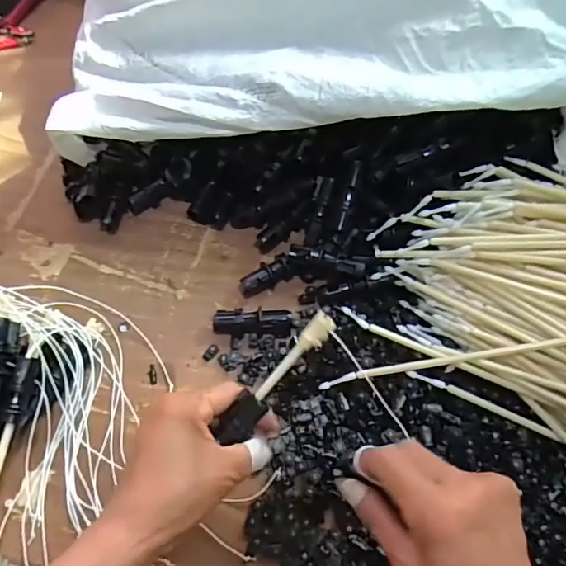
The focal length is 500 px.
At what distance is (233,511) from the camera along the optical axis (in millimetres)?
376

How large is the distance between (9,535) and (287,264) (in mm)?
295

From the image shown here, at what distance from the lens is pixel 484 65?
38.5 centimetres

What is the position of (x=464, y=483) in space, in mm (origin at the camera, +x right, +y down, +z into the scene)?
(98, 109, 272)

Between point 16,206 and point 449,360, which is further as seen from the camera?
point 16,206

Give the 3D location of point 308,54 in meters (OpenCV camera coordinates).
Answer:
(0.021, -0.189, 0.414)

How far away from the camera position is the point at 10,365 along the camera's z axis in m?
0.371

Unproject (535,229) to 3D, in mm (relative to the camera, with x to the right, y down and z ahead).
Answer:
(205, -43, 406)

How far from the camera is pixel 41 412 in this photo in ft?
1.259

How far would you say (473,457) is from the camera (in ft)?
1.247

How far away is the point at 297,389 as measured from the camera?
0.408 m

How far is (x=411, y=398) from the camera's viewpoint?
0.403 meters

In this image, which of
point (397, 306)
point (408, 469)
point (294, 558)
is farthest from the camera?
point (397, 306)

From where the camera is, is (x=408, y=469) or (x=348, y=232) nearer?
(x=408, y=469)

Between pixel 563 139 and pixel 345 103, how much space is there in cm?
21.1

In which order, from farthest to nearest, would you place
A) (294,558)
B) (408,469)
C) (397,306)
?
(397,306)
(294,558)
(408,469)

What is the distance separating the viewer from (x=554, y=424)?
390mm

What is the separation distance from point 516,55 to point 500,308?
0.195 metres

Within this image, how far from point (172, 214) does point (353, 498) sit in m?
0.310

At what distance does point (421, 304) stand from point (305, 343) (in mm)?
143

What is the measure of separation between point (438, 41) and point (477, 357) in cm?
24.7

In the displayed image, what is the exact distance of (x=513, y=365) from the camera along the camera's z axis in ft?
1.287

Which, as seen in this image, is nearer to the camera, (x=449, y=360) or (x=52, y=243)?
(x=449, y=360)
